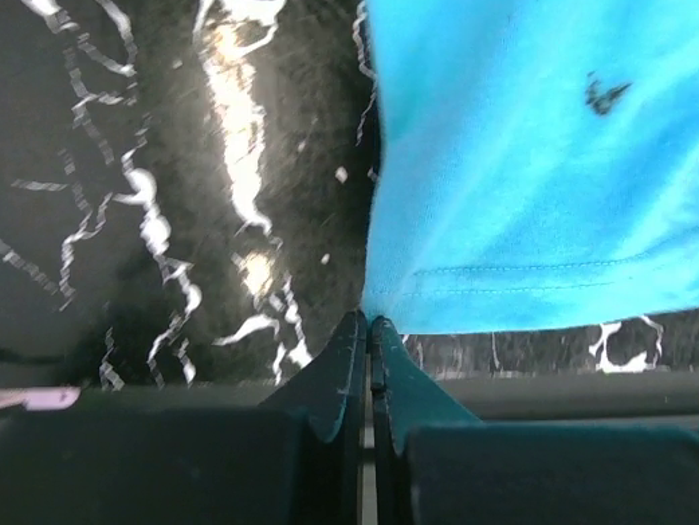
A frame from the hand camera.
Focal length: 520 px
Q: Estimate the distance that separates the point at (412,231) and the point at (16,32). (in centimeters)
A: Roughly 12.5 centimeters in a straight line.
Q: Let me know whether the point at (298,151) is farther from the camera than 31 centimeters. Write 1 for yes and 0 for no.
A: 0
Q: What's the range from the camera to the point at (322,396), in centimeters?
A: I'd say 8.8 centimeters.
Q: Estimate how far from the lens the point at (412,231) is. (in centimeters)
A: 15.4 centimeters.
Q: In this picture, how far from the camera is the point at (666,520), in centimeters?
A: Around 2.9 centimeters.
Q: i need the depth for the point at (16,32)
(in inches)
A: 6.0 inches or so.
